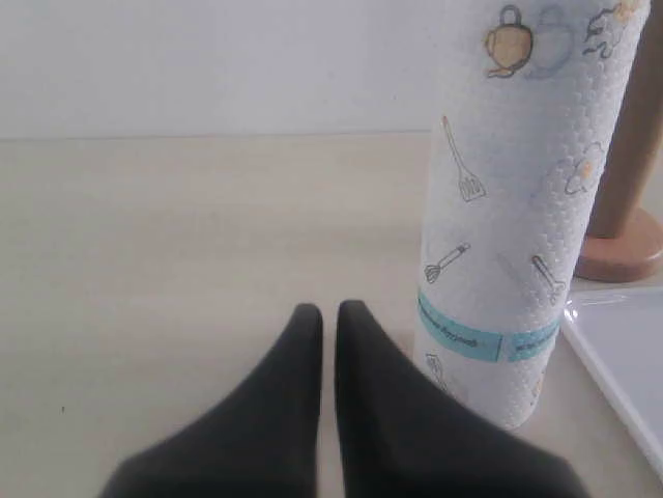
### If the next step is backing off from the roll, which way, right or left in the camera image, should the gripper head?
Left

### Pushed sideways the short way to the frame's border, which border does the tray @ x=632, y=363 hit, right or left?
Right

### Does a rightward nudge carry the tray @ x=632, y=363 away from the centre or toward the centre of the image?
Away from the centre

